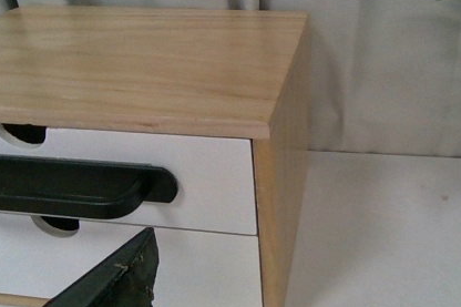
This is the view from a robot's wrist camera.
(1) What distance along the pointing axis separates the jaws from the drawer near (211, 167) in inches? Number only.
Solution: 6.4
(2) Give me the side offset to the drawer near (211, 167), measured from the fingertips. Give it in inches. Number only. Use signs: + is left.
Solution: 2.5
